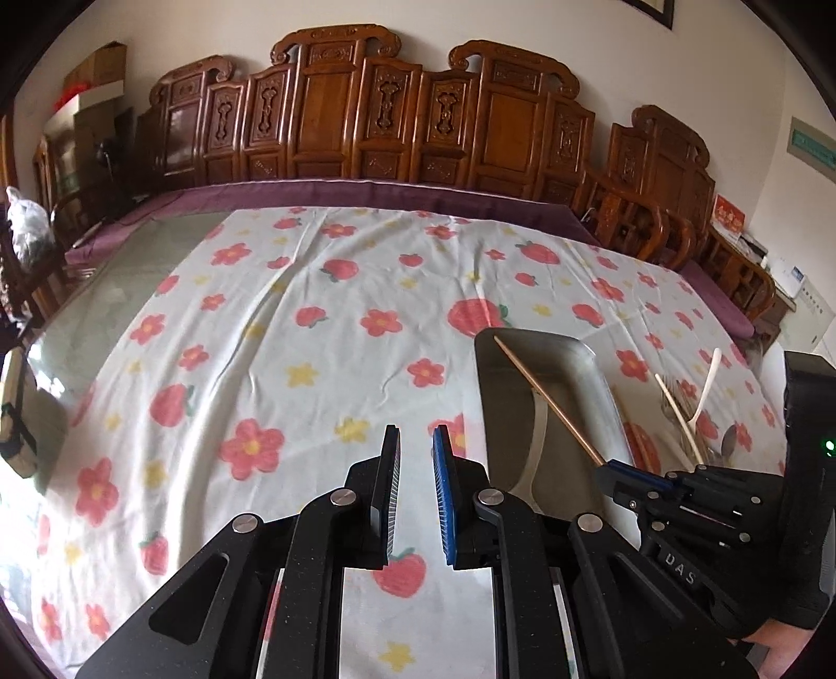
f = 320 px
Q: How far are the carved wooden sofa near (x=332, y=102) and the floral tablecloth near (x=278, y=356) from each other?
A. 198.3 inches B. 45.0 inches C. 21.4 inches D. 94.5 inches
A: B
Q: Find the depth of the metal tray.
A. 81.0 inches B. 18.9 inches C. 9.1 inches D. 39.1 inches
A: C
